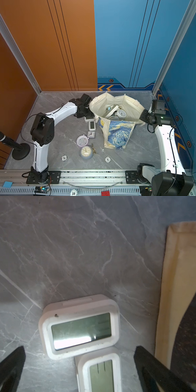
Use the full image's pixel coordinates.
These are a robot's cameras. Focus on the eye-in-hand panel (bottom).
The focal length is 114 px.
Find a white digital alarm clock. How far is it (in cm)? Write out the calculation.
Pixel: (79, 327)
Endpoints: (40, 334), (119, 317)
Apparent size = √((119 − 40)² + (334 − 317)²) = 81 px
True size ≈ 8.7 cm
Distance from the camera = focal length × true size ÷ apparent size = 114 × 8.7 ÷ 81 = 12.2 cm
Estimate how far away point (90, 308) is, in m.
0.121
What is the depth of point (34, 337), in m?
0.144
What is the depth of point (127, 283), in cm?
15.8
